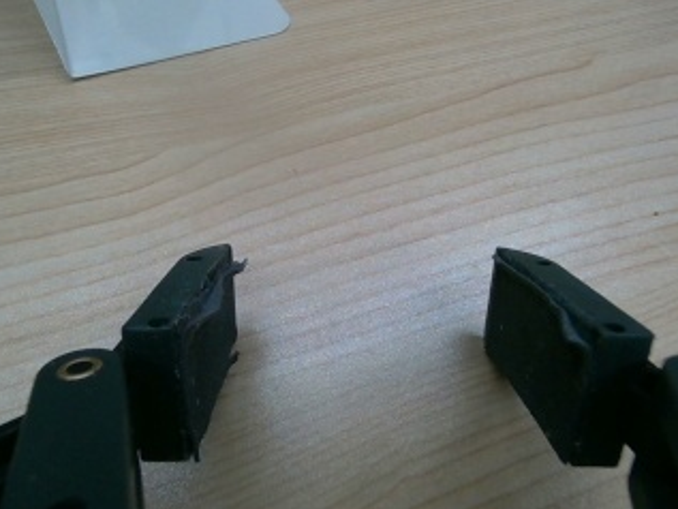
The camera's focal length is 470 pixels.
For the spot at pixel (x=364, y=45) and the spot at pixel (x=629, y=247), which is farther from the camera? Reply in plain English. The spot at pixel (x=364, y=45) is the farther one.
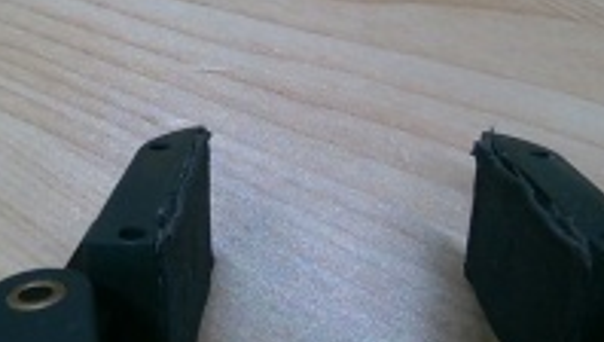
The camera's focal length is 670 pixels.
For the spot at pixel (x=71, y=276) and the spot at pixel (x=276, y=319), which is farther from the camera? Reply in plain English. The spot at pixel (x=276, y=319) is the farther one.
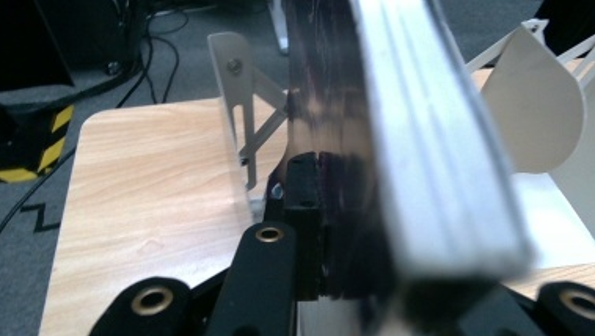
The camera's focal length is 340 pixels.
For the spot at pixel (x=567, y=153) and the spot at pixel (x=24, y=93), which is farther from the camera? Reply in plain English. The spot at pixel (x=24, y=93) is the farther one.
